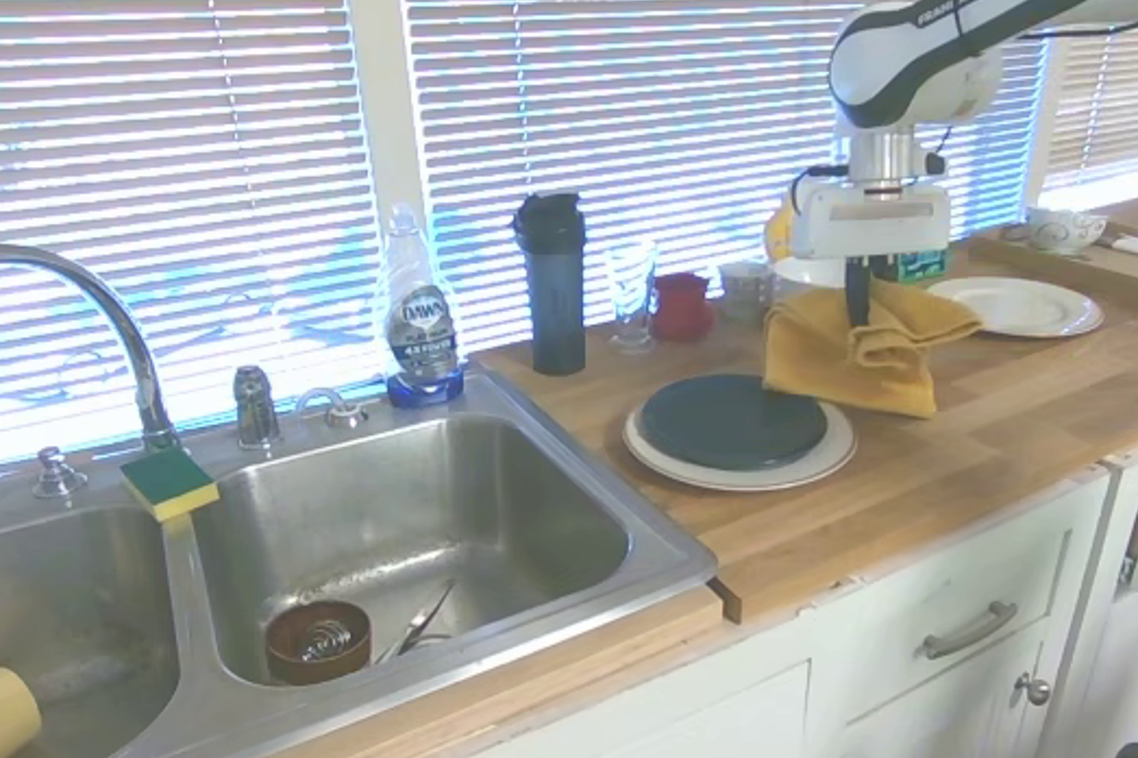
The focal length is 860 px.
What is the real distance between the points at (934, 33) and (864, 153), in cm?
18.1
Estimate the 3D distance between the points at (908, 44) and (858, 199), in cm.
19.8
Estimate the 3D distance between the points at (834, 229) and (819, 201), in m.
0.04
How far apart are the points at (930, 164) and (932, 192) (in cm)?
3.5
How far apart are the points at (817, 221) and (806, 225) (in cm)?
1.3
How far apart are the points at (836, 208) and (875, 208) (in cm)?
5.1
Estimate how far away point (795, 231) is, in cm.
91.5
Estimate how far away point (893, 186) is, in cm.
91.5
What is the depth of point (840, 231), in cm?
91.5
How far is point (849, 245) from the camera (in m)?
0.92
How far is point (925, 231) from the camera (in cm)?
95.7
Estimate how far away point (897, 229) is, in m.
0.94
